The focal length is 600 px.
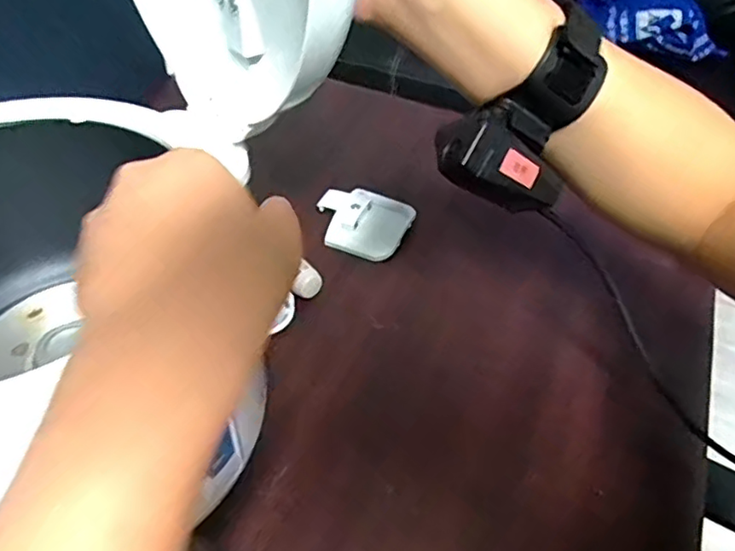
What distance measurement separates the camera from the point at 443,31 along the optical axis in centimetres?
27.6

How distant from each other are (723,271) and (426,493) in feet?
0.681

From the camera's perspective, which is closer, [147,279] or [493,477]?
[147,279]

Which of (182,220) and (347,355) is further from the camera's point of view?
(347,355)

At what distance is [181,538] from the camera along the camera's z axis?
0.487ft

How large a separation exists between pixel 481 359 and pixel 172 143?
10.01 inches

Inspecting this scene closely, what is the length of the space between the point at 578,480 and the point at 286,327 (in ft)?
0.719

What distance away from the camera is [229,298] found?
7.29 inches

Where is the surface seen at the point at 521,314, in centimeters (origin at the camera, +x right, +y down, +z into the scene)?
(11.8, 3.0, 46.4)

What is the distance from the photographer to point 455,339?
0.444 metres

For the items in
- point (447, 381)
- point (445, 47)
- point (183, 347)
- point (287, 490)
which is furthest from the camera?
point (447, 381)

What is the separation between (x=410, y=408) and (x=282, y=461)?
0.295 ft

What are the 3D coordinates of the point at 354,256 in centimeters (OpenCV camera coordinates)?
(-1.1, -1.6, 49.5)

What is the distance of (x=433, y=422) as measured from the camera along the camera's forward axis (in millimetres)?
395

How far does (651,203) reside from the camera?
0.325 metres

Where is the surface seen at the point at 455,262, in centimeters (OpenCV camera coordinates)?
(7.2, -1.1, 49.3)

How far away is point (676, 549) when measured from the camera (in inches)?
13.60

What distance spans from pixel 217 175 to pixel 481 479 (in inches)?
9.87

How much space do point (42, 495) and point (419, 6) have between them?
23.5 centimetres

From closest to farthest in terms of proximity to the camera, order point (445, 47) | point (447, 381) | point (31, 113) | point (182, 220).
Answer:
point (182, 220) → point (445, 47) → point (31, 113) → point (447, 381)

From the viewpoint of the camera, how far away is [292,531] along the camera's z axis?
34.4 centimetres

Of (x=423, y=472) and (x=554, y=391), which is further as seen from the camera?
(x=554, y=391)

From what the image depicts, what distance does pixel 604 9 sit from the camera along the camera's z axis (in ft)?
5.029
